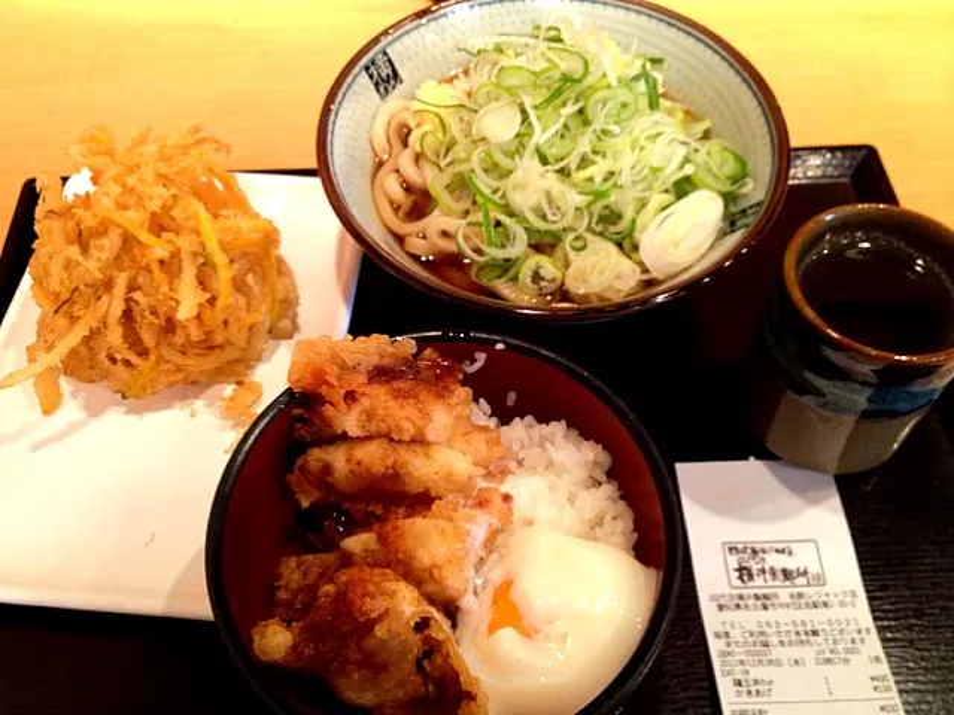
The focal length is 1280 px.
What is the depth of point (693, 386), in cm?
52.2
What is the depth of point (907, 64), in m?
0.68
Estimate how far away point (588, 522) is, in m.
0.43
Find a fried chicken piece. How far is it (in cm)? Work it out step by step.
Pixel: (379, 511)
Edges: (300, 523), (512, 501)
Apparent size = sqrt((512 - 300)**2 + (523 - 501)**2) = 213 px
Actual size ~ 7.0 cm
Depth = focal length * actual size / apparent size = 1280 * 7.0 / 213 = 42.1 cm
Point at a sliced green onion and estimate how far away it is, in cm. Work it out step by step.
Pixel: (491, 239)
Edges: (455, 237), (526, 240)
Apparent size = sqrt((526 - 455)**2 + (240 - 237)**2) = 71 px
Actual size ~ 3.0 cm
Depth = focal length * actual size / apparent size = 1280 * 3.0 / 71 = 54.1 cm
